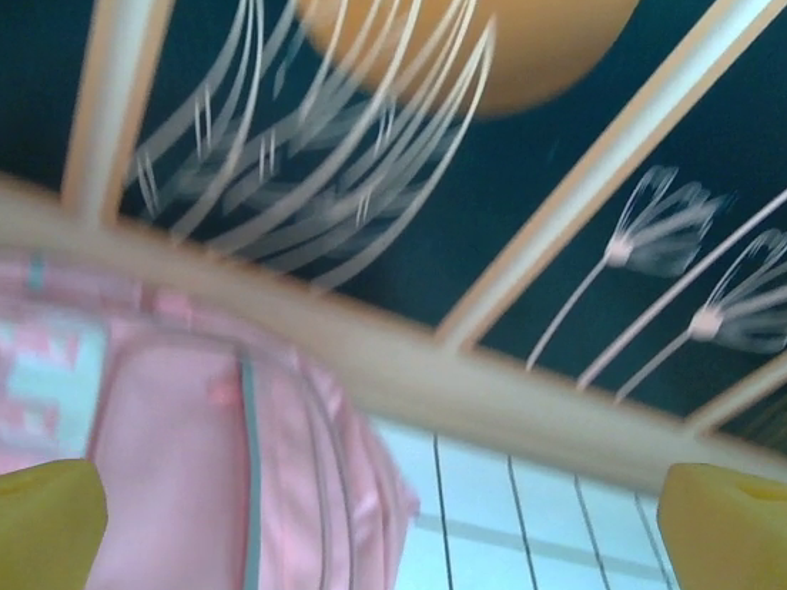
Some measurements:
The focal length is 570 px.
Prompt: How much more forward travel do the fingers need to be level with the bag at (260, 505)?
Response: Roughly 7.4 in.

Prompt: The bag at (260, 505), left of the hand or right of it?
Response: The bag at (260, 505)? left.

